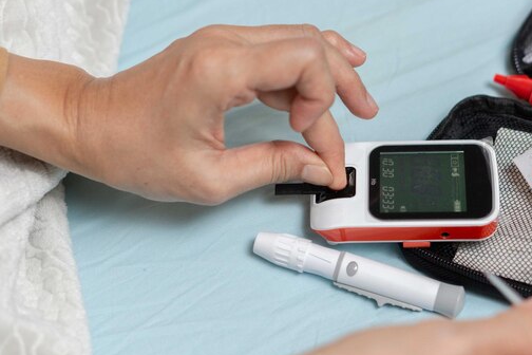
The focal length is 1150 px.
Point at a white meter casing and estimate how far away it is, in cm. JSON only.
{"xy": [412, 193], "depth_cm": 54.8}
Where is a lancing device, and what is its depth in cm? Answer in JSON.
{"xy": [360, 275], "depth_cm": 54.3}
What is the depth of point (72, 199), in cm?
59.1
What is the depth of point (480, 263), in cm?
54.5
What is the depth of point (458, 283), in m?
0.546
